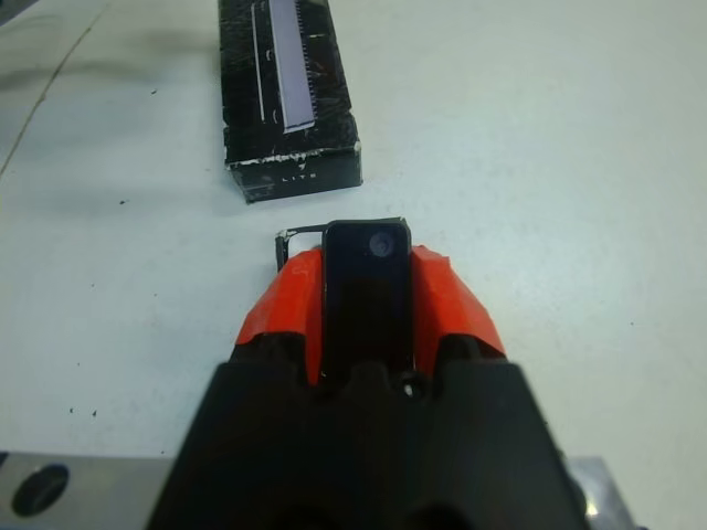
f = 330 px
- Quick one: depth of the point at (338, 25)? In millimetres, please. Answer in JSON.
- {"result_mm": 193}
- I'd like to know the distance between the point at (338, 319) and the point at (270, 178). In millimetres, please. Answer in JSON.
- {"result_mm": 71}
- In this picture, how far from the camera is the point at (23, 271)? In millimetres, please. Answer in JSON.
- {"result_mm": 143}
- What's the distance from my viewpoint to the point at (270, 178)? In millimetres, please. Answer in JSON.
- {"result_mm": 139}
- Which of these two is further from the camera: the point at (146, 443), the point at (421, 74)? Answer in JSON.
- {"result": "point at (421, 74)"}
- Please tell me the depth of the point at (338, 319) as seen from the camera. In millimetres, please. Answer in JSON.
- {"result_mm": 109}
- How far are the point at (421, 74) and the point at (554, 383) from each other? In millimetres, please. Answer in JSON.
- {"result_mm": 168}
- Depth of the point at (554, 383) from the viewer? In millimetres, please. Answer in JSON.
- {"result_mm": 128}
